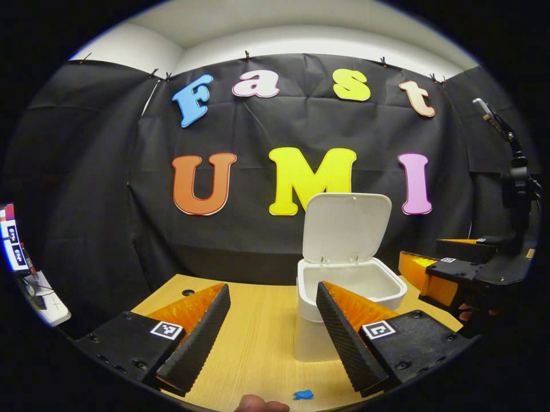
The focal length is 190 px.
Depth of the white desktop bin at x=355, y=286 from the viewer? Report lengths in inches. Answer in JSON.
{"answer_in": 14.6}
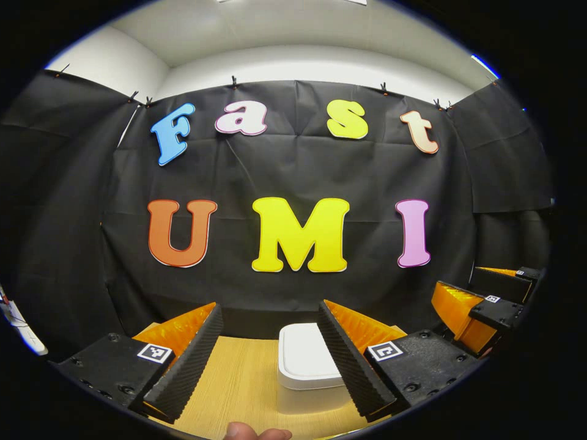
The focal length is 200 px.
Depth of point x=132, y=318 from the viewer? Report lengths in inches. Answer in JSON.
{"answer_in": 22.6}
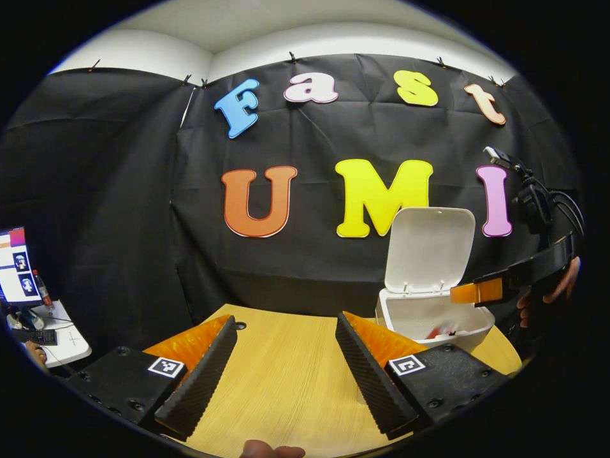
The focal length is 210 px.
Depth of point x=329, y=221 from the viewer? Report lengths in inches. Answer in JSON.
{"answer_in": 24.0}
